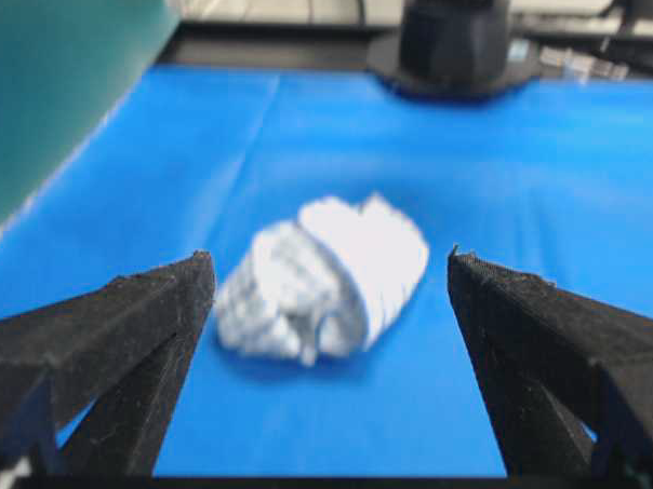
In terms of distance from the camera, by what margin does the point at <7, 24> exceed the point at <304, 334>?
145 mm.
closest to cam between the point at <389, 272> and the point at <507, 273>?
The point at <507, 273>.
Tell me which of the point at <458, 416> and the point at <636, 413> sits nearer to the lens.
The point at <636, 413>.
